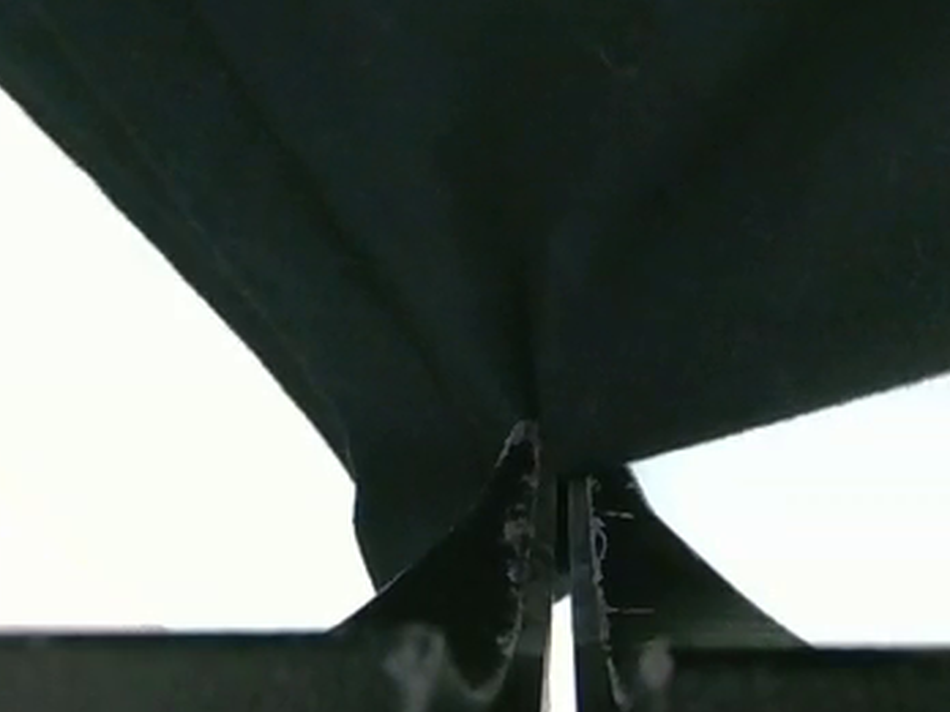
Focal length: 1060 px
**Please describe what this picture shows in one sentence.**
A dark piece of fabric is pinched between the two black jaws of a gripper against a bright white background.

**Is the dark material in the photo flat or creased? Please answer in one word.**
Creased

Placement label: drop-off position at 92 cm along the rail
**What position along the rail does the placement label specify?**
92 cm

**Hey, is the hand aimed at the black cloth seen at x=596, y=45 to within about 2.2 centimetres? (yes/no)**
No.

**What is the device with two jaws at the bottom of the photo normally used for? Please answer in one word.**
Gripping

